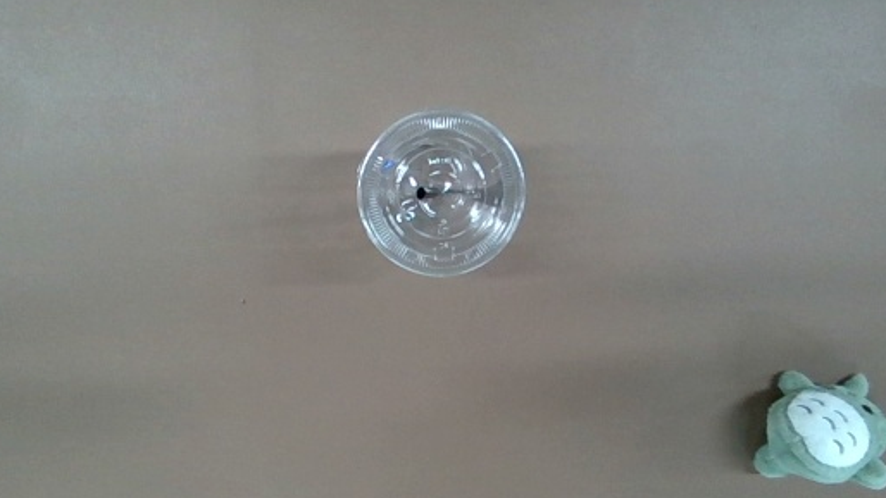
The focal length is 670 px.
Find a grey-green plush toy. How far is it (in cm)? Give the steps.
Location: (828, 435)
Edge pixels: (822, 481), (833, 385)
Apparent span = √((833 − 822)² + (481 − 385)²) = 97 px
True span ≈ 7.8 cm
Distance from the camera = focal length × true span ÷ apparent span = 670 × 7.8 ÷ 97 = 53.9 cm
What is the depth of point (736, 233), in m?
0.543
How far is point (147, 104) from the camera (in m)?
0.513
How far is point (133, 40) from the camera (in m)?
0.503
